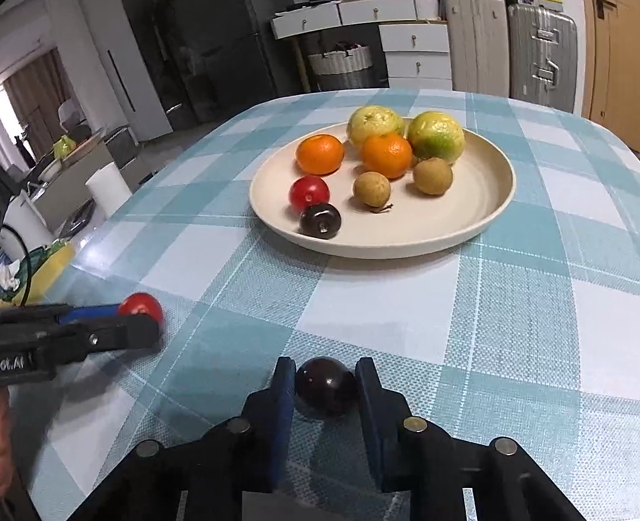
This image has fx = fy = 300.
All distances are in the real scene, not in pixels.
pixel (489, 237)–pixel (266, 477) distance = 18.0 centimetres.
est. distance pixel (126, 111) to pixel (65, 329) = 344.1 centimetres.
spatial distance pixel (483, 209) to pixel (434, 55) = 149.8 centimetres.
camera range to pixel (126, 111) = 243.4 centimetres.
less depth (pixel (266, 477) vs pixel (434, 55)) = Pixel (266, 477).
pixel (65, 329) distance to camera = 10.3 centimetres.
